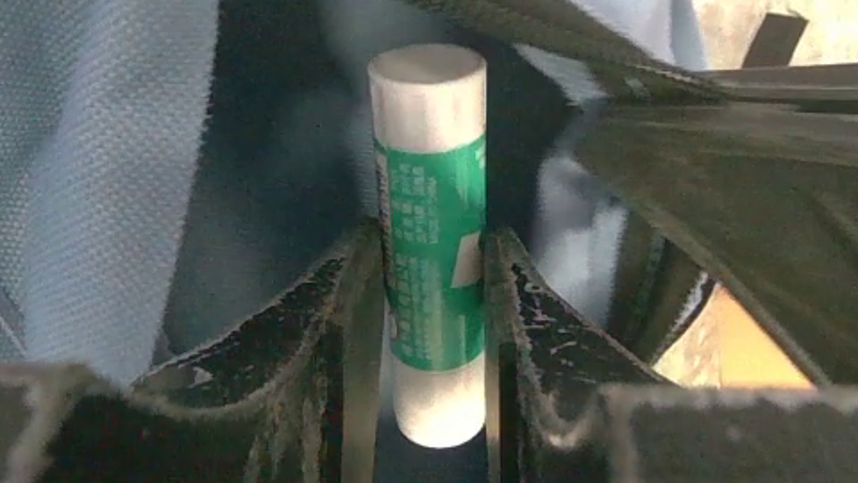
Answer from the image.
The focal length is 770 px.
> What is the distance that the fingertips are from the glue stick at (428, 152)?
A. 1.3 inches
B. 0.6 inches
A.
